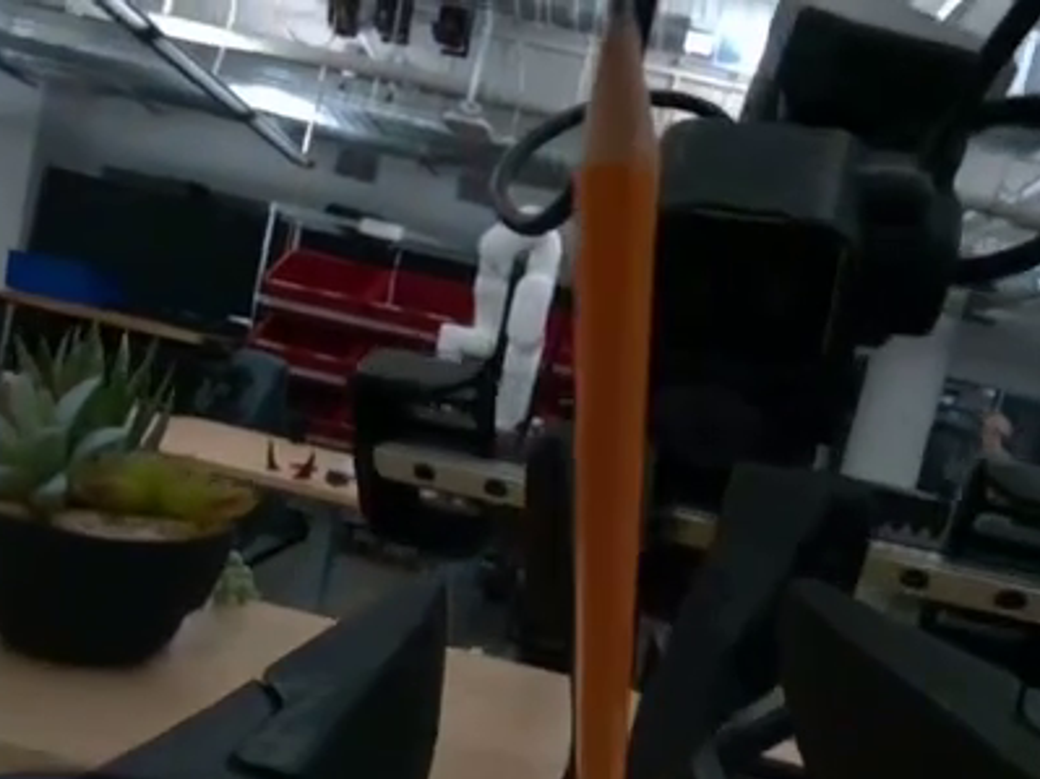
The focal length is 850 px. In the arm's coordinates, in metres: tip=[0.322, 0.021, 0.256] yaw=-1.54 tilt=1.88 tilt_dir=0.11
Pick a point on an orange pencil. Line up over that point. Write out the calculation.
Orange pencil: pixel (616, 186)
Where the gripper would land: (628, 623)
Offset right in the image: about -0.014 m
Offset up in the image: about -0.013 m (measured in the arm's xy plane; from this camera angle, the point appears above the landing spot)
Image right, in the arm's axes = (cos(yaw), sin(yaw)) = (cos(-1.54), sin(-1.54)) = (0.031, -1.000)
Image up, in the arm's axes = (-sin(yaw), cos(yaw)) = (1.000, 0.031)
Move = offset right * image right + offset up * image up = -0.014 * (0.031, -1.000) + (-0.013) * (1.000, 0.031) = (-0.013, 0.014) m
New position = tip + move = (0.322, 0.021) + (-0.013, 0.014) = (0.309, 0.035) m
Distance to move = sqrt((-0.013)^2 + 0.014^2) = 0.019 m
Lined up before moving (within 0.02 m)? 0.019 < 0.02, so yes
